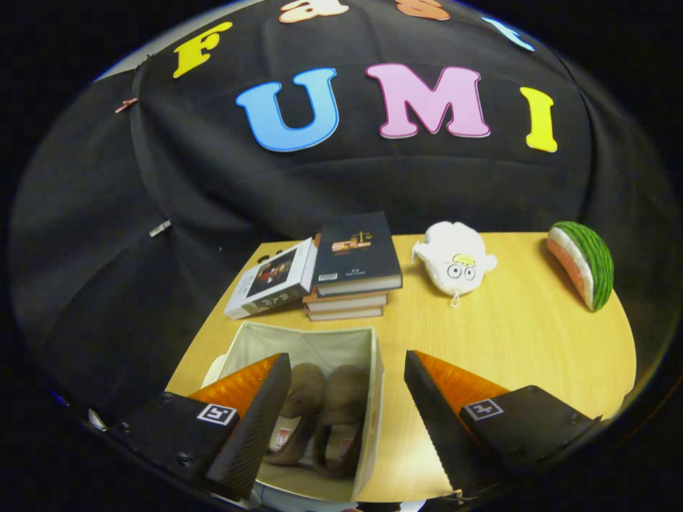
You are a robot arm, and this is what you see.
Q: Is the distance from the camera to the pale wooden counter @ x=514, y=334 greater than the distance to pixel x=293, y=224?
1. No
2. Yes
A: 1
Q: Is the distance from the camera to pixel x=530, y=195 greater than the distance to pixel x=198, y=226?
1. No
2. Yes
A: 1
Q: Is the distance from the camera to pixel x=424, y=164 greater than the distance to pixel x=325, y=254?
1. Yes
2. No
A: 1
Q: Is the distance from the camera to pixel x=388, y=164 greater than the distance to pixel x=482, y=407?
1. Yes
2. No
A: 1
